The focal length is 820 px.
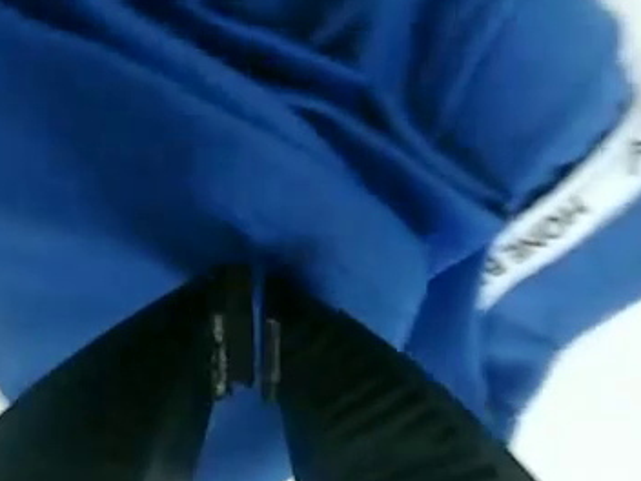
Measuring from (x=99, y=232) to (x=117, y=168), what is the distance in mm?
12

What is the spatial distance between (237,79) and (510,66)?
0.138 feet

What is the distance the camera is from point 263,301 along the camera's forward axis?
0.132 m

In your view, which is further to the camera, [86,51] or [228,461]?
[228,461]

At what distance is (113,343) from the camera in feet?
0.368

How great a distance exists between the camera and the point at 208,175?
0.125 metres

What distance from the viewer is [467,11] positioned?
121mm

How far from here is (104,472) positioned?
0.088 meters

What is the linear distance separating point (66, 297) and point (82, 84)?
0.037m

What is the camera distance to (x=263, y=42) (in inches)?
4.69

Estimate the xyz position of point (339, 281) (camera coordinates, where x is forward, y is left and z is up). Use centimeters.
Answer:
(13.4, -0.3, -0.7)

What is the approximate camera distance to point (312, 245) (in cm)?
13.0

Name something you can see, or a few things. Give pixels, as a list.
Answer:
- sewn-in label (570,217)

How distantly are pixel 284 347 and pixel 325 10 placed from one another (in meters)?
0.050

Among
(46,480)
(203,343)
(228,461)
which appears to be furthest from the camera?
(228,461)

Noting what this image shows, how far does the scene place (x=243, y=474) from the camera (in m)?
0.145

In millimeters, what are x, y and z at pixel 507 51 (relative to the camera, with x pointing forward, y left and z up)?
(125, -29, 29)

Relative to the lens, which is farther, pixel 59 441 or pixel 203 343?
pixel 203 343
